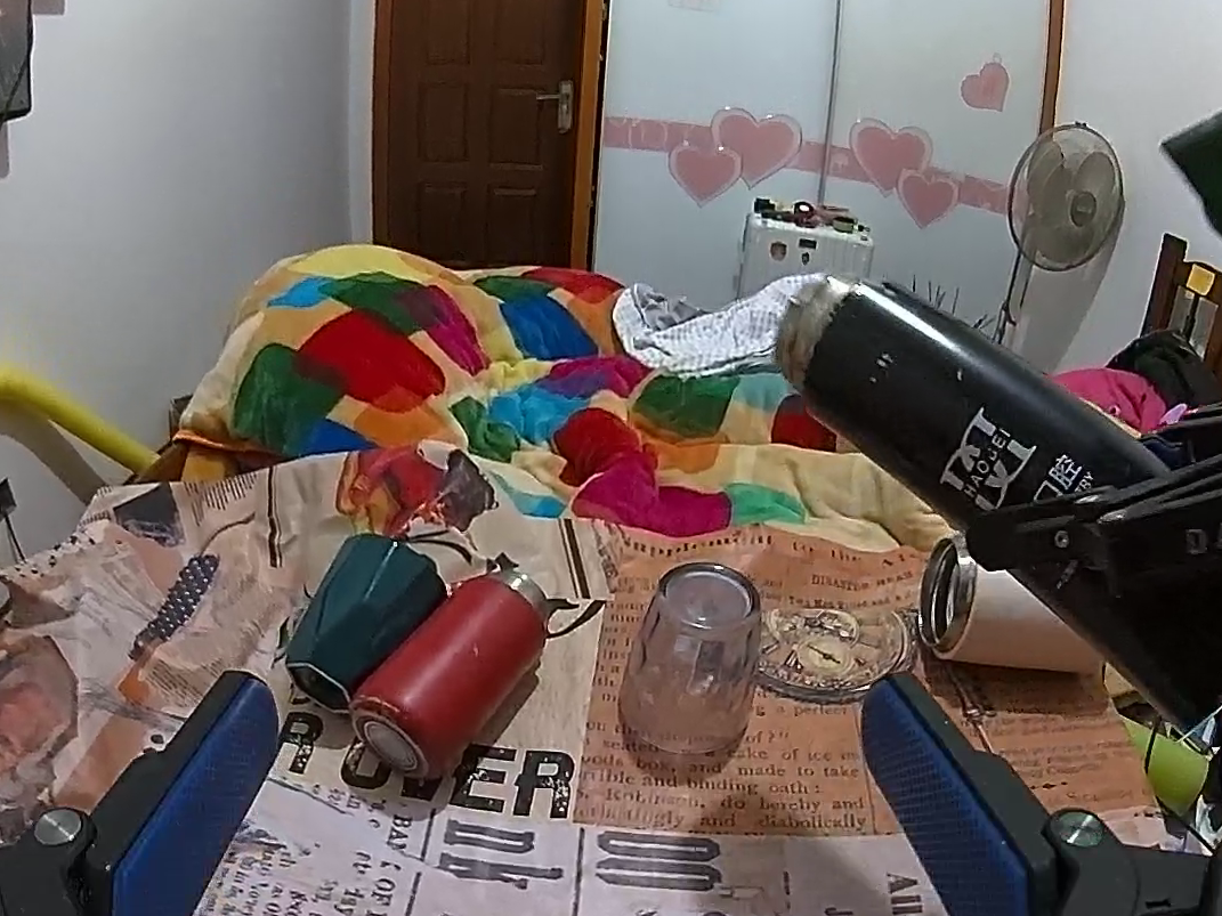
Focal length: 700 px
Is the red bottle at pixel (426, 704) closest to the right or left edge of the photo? left
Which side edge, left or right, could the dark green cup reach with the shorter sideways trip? left
